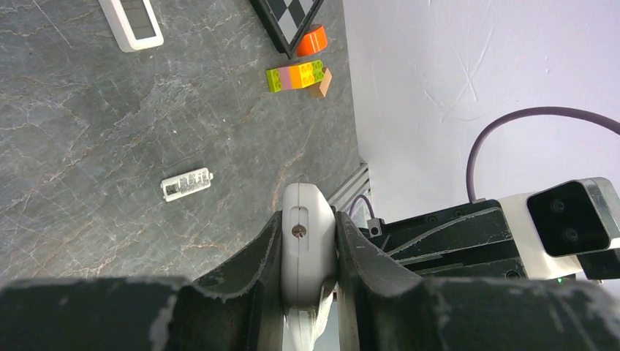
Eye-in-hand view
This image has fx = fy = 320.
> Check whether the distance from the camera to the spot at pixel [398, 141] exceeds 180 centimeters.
No
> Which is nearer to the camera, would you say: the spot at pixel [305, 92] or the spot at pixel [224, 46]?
The spot at pixel [224, 46] sits closer.
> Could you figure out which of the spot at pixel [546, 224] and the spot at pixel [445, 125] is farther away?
The spot at pixel [445, 125] is further away.
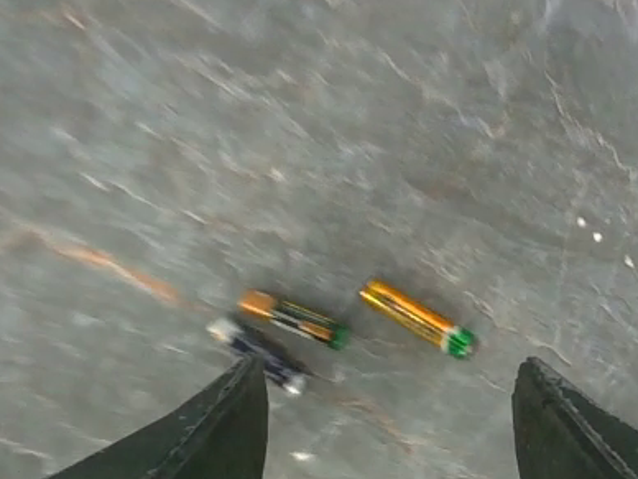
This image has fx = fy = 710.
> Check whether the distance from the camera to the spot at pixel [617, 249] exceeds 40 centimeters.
No
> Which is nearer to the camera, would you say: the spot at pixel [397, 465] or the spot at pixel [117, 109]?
The spot at pixel [397, 465] sits closer.
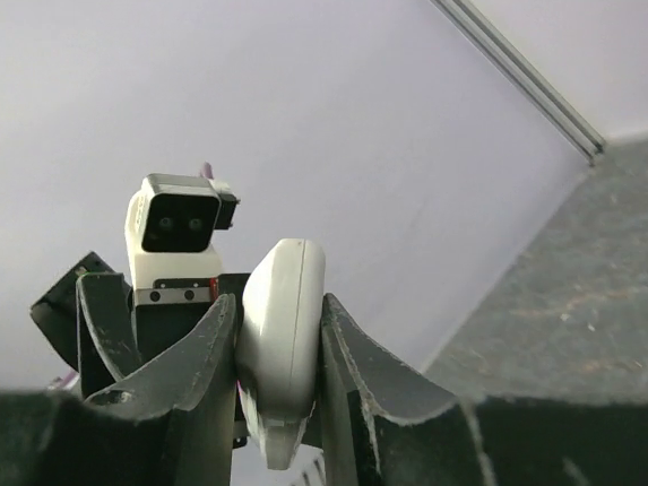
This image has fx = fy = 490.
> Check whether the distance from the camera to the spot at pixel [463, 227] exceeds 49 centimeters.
Yes
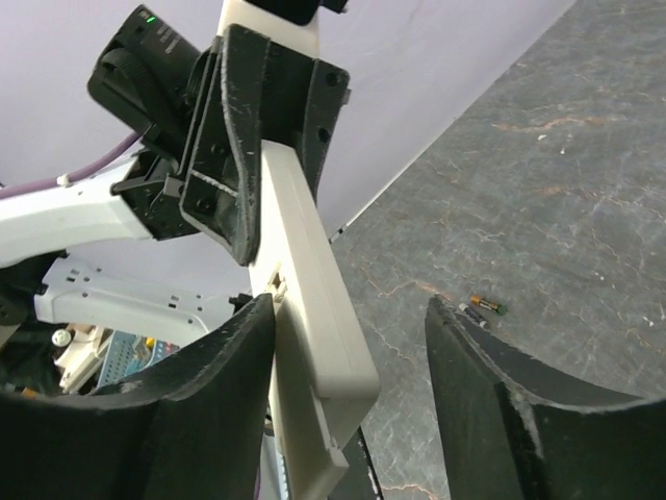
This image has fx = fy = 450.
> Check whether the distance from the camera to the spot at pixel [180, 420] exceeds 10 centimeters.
No
